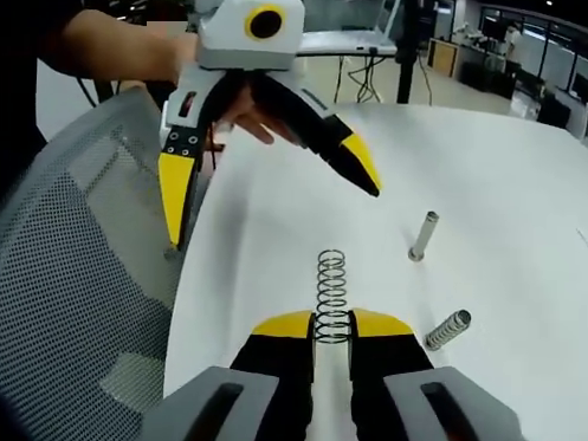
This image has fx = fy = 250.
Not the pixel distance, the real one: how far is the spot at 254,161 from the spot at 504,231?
roughly 36.6 cm
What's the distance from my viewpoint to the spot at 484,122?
roughly 46.1 cm
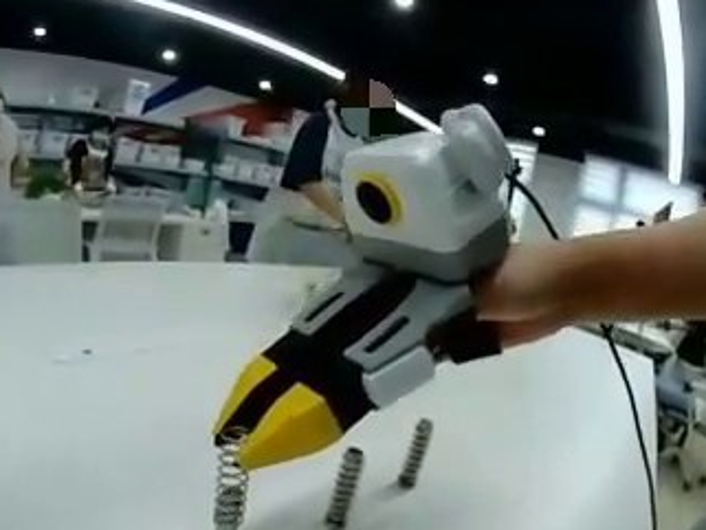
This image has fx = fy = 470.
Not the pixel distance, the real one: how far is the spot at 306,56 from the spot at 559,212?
roughly 330.1 cm
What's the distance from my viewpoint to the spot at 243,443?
roughly 19.6 cm
